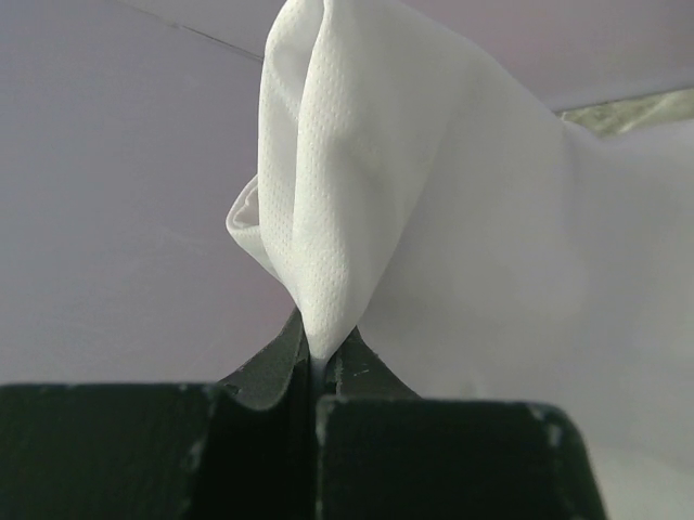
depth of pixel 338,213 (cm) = 10.3
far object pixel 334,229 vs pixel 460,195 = pixel 460,195
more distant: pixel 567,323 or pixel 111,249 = pixel 111,249
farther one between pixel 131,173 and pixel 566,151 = pixel 131,173
